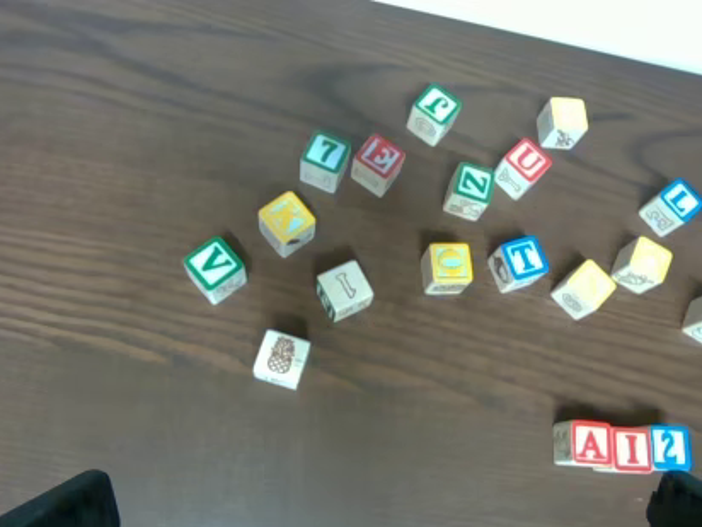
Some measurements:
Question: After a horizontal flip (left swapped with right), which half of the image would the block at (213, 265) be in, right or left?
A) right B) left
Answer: A)

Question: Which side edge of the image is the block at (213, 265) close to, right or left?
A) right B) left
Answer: B)

